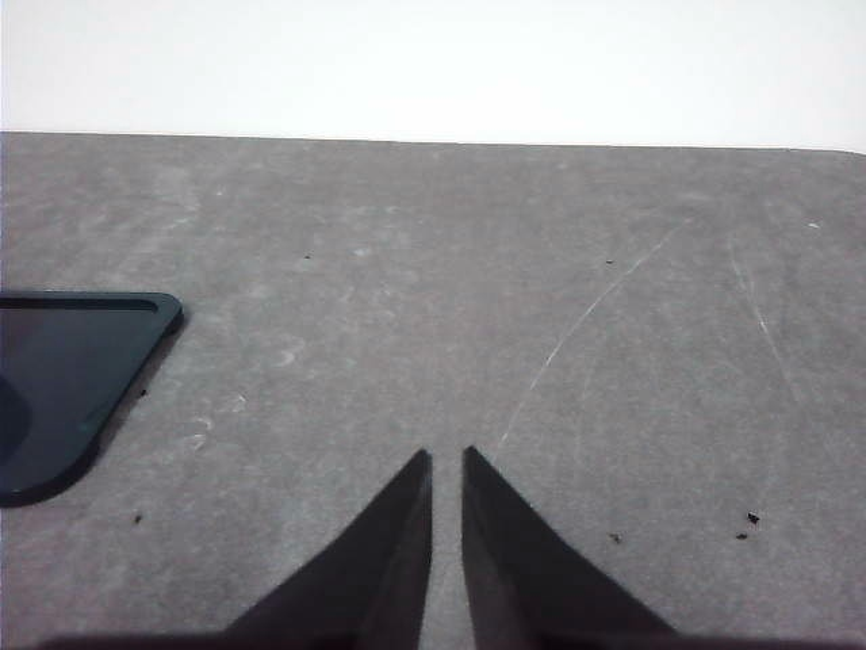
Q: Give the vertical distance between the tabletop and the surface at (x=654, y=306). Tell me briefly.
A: The surface at (x=654, y=306) is 0.0 centimetres above the tabletop.
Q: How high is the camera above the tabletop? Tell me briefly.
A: The lens's height over the tabletop is 21.0 centimetres.
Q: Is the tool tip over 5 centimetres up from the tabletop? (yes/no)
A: yes
